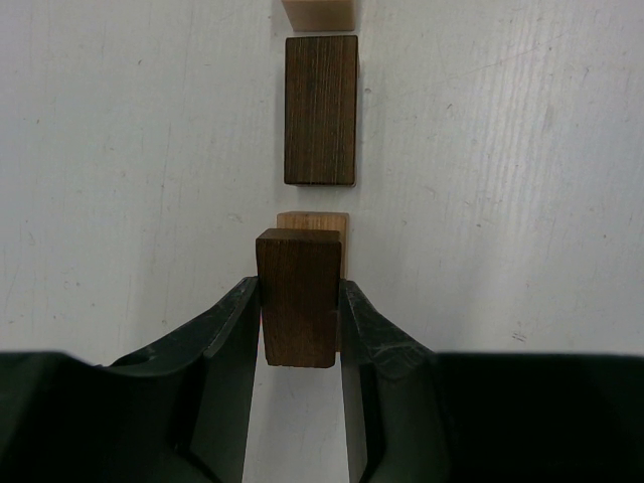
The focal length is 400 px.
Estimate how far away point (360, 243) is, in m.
0.20
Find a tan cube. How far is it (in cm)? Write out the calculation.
Position in the image: (309, 15)
Opposite edges: (288, 16), (355, 16)
Size in pixels = 355 − 288 = 67 px
Physical size ≈ 2.9 cm
Distance from the camera = focal length × physical size ÷ size in pixels = 400 × 2.9 ÷ 67 = 17.3 cm
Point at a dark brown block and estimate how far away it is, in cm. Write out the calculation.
Position in the image: (320, 62)
Opposite edges: (319, 185), (322, 38)
Size in pixels = √((322 − 319)² + (185 − 38)²) = 147 px
Physical size ≈ 5.9 cm
Distance from the camera = focal length × physical size ÷ size in pixels = 400 × 5.9 ÷ 147 = 16.1 cm
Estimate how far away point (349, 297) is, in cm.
12.2
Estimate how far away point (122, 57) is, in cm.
20.0
